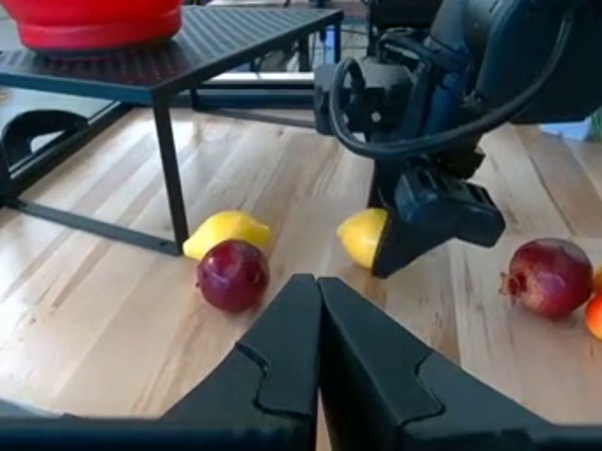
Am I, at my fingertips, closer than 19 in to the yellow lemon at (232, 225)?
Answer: yep
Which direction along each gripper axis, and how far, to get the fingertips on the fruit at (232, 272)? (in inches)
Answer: left 1.3 in, down 4.2 in and forward 9.3 in
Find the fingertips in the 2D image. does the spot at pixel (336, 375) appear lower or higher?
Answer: lower
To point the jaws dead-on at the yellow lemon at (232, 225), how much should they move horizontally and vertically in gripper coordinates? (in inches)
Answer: left 1.4 in and down 3.8 in
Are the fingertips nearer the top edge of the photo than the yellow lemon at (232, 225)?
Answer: nope
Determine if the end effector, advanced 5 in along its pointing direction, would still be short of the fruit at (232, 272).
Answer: yep
